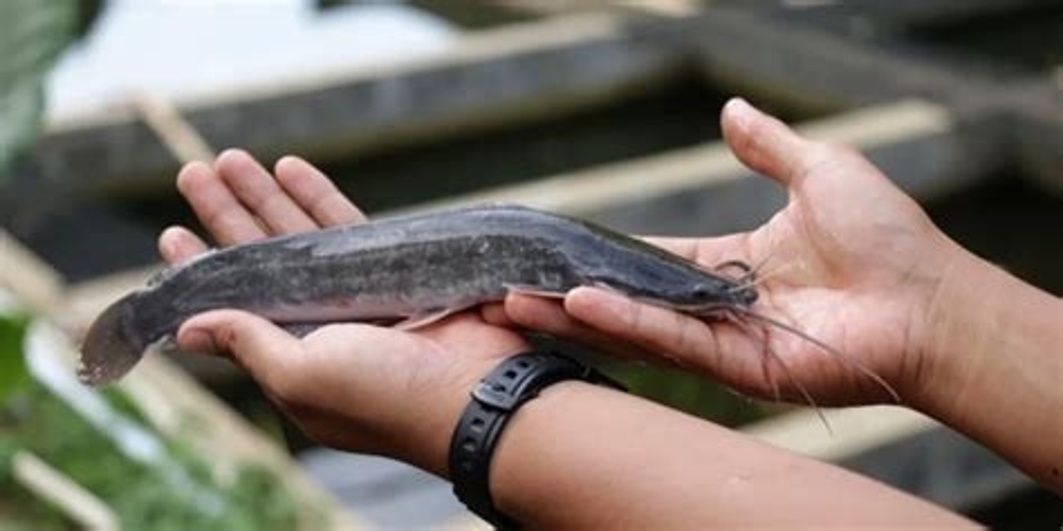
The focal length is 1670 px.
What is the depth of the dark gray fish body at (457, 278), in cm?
73.1
